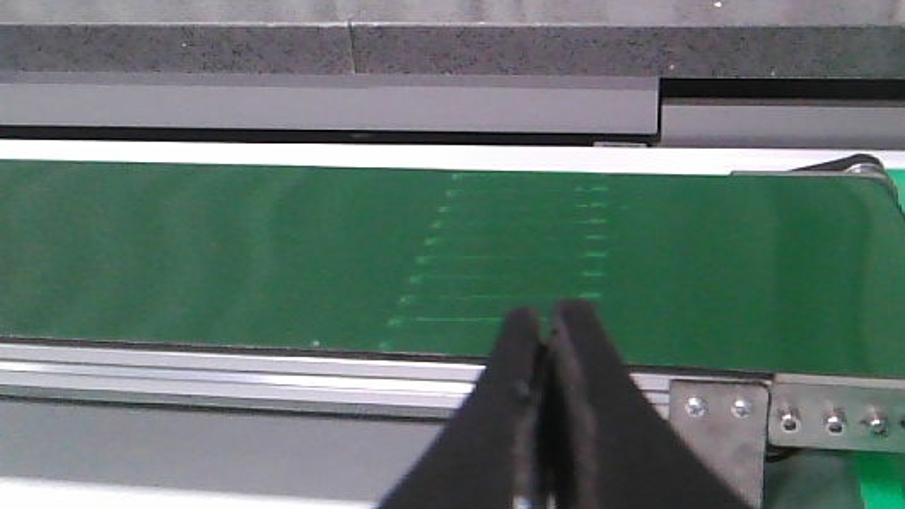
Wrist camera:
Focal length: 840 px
To aim the arm at the metal bracket at [719, 417], jog it 58 mm right and 124 mm down.
The along-axis distance from the fingertips to the metal bracket at [719, 417] works out to 146 mm.
